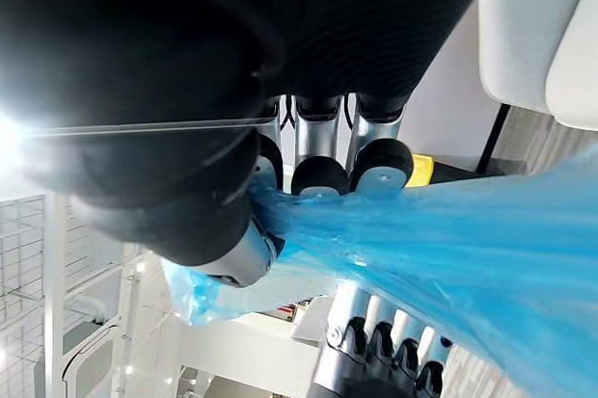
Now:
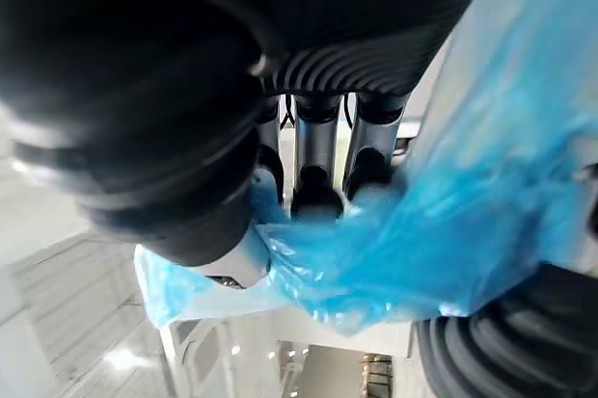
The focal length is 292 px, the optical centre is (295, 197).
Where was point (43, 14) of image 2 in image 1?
on the gripper
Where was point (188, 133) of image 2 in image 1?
on the gripper
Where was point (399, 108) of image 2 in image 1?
on the gripper
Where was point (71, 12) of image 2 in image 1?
on the gripper
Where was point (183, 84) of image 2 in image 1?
on the gripper
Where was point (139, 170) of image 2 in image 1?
on the gripper
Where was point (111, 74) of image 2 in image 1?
on the gripper
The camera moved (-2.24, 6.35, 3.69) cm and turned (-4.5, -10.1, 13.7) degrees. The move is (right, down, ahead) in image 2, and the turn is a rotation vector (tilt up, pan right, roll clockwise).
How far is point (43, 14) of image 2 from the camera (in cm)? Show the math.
In image 1: it moves with the camera, so can't triangulate
Depth ≈ 3.4 cm
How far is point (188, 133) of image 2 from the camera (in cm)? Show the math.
In image 1: it moves with the camera, so can't triangulate
Depth ≈ 4.6 cm
